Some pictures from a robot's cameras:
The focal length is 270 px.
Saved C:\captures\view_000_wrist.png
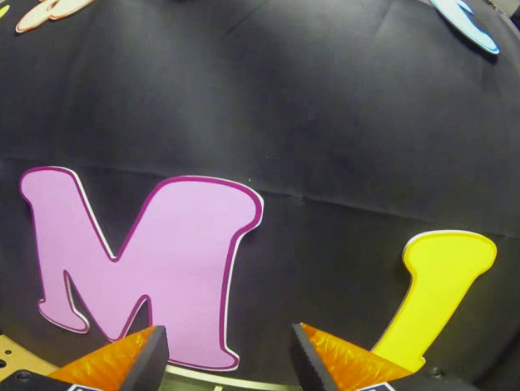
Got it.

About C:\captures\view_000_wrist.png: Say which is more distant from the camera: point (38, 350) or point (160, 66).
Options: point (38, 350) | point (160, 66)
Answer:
point (38, 350)
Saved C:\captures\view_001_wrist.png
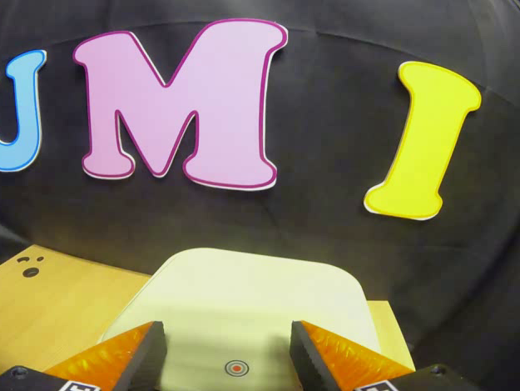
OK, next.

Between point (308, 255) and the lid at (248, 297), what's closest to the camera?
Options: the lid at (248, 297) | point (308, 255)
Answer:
the lid at (248, 297)
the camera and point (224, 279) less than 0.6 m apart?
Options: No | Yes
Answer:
Yes
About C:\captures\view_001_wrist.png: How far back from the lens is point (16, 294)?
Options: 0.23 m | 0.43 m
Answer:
0.43 m
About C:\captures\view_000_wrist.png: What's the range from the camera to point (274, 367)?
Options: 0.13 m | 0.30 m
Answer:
0.30 m
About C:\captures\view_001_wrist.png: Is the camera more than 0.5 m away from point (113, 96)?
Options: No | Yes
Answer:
No
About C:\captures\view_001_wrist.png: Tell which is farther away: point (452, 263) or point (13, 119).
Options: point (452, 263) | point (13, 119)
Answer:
point (452, 263)
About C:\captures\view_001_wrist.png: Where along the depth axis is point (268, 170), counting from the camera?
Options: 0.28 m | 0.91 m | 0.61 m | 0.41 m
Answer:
0.41 m
